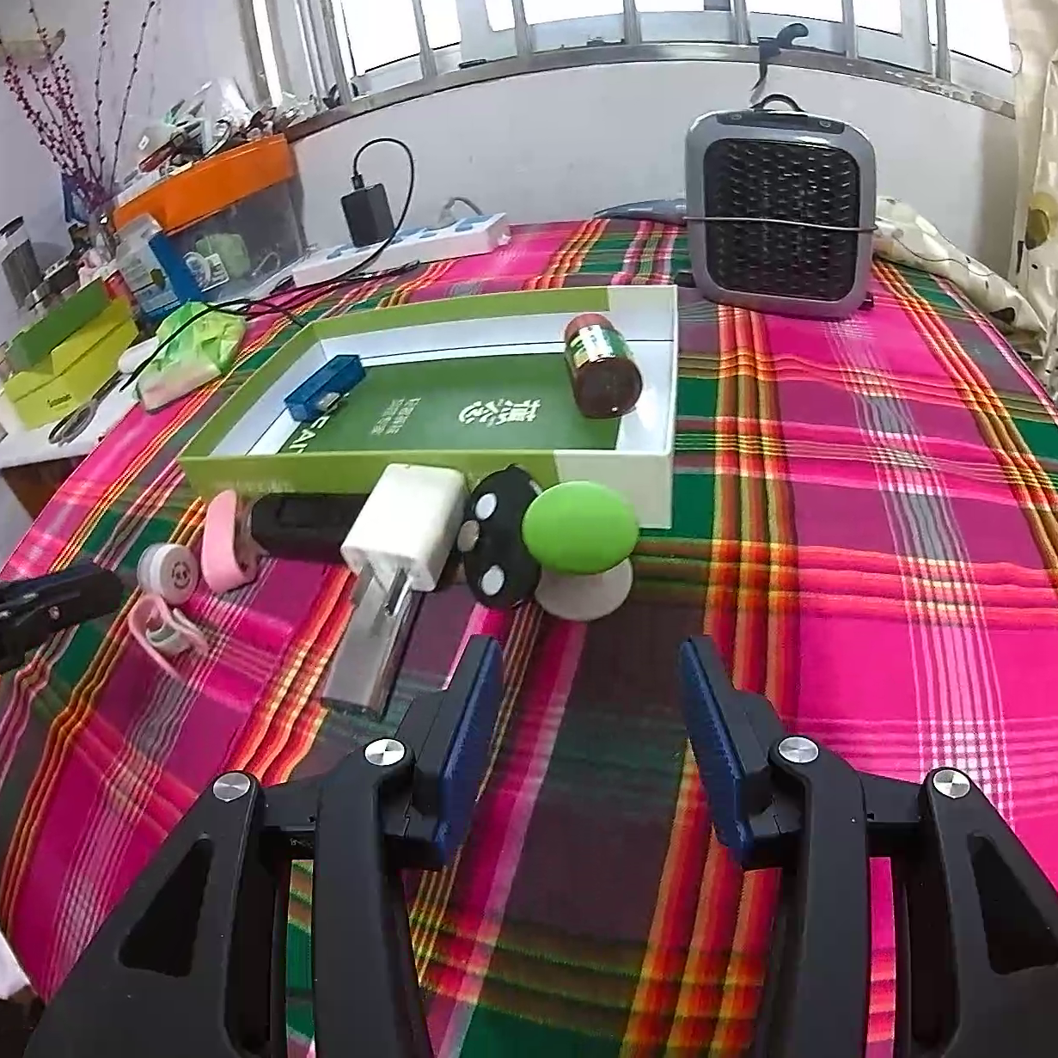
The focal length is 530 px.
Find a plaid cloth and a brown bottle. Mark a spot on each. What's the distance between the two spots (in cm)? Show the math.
Plaid cloth: pixel (896, 543), depth ≈ 17.1 cm
Brown bottle: pixel (605, 376), depth ≈ 22.1 cm
Gap across the image ≈ 12.7 cm
Depth gap = 22.1 − 17.1 = 5.0 cm
Distance = √(gap across the image² + depth gap²) = √(12.7² + 5.0²) = 13.6 cm
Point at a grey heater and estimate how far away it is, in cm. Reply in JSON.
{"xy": [782, 186], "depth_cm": 24.5}
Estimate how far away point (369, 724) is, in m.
0.146
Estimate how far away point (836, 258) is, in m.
0.260
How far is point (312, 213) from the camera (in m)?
0.659
